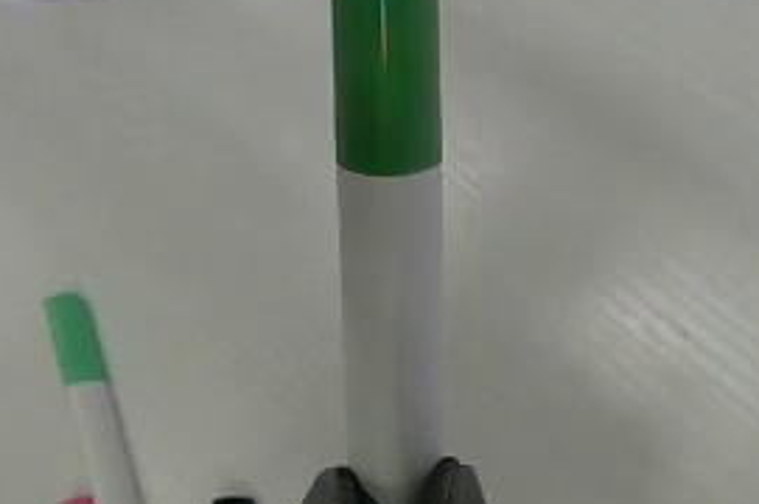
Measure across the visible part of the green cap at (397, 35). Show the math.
Real size ≈ 1.2 cm
Edges: (335, 37), (439, 35)
Size in the image = √((439 - 335)² + (37 - 35)²) = 104 px
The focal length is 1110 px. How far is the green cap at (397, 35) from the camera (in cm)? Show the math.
Depth = focal length · real size / size in the image = 1110 · 1.2 / 104 = 12.8 cm
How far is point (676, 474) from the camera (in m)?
0.285
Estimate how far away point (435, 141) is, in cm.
13.0
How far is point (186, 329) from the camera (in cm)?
33.4
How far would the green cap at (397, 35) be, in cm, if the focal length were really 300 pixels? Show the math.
Depth = focal length · real size / size in the image = 300 · 1.2 / 104 = 3.5 cm
